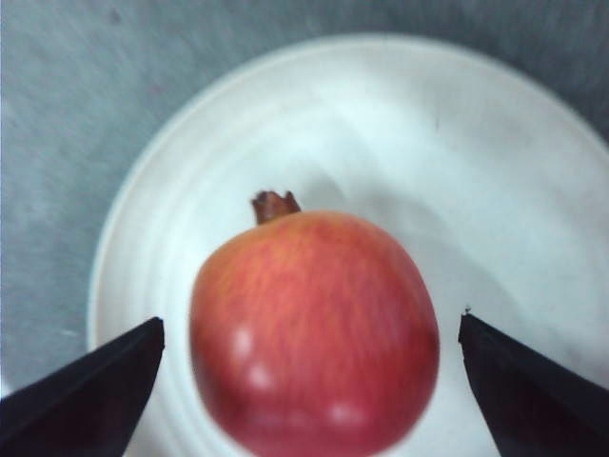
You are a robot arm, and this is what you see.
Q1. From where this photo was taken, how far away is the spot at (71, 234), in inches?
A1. About 7.6 inches

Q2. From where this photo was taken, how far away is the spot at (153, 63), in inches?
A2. About 7.4 inches

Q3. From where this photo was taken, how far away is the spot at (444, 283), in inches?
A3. About 6.4 inches

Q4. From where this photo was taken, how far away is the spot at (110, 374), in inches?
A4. About 3.6 inches

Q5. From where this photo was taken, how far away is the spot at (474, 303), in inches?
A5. About 6.3 inches

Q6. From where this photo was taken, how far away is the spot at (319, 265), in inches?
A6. About 4.1 inches

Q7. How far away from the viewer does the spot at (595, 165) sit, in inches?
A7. About 6.0 inches

